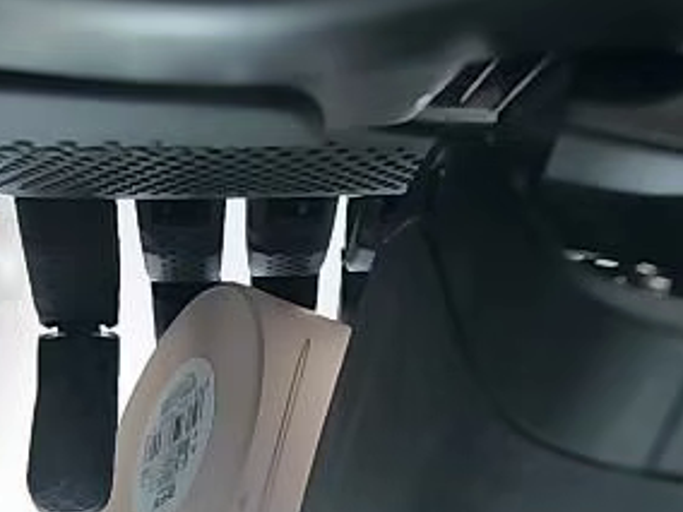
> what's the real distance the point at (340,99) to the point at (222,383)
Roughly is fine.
The actual distance between the point at (340,99) and the point at (222,383) is close to 78 millimeters.
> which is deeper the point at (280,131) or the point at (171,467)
Between the point at (280,131) and the point at (171,467), the one lying at greater depth is the point at (171,467).
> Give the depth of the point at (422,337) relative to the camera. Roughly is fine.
From where the picture was taken, the point at (422,337) is about 69 millimeters away.
